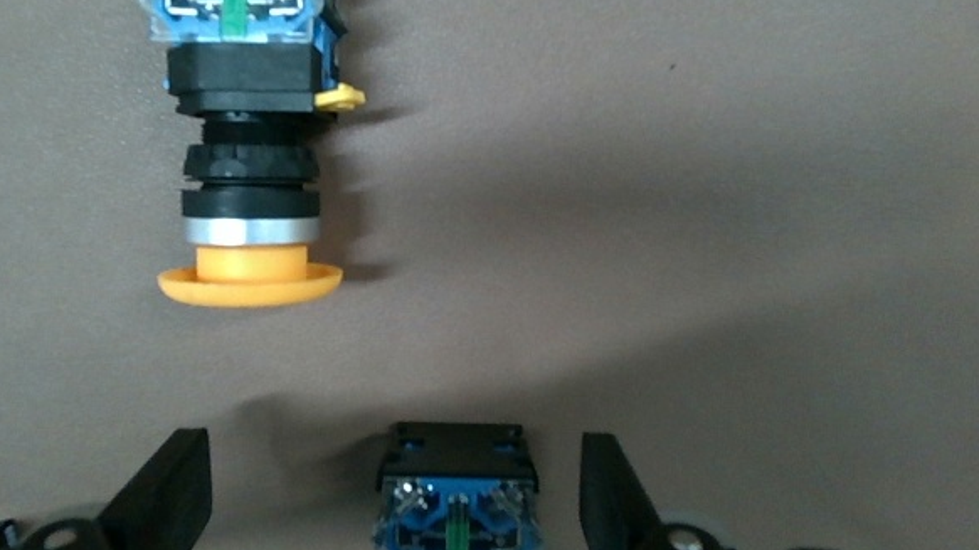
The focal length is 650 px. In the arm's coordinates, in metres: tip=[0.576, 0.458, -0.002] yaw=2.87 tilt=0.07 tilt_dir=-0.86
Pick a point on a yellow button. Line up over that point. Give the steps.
Yellow button: pixel (455, 520)
Going straight down, the gripper lands at: (402, 448)
Error right in the picture ~ 0.014 m
Error up in the picture ~ -0.005 m
Picture right, in the arm's axes = (cos(yaw), sin(yaw)) = (cos(2.87), sin(2.87)) = (-0.963, 0.268)
Picture up, in the arm's axes = (-sin(yaw), cos(yaw)) = (-0.268, -0.963)
Move = error right * picture right + error up * picture up = 0.014 * (-0.963, 0.268) + (-0.005) * (-0.268, -0.963) = (-0.012, 0.009) m
New position = tip + move = (0.576, 0.458) + (-0.012, 0.009) = (0.564, 0.467) m
Length of the move = sqrt((-0.012)**2 + 0.009**2) = 0.015 m
Already lined up (within 0.02 m)? 0.015 < 0.02, so yes
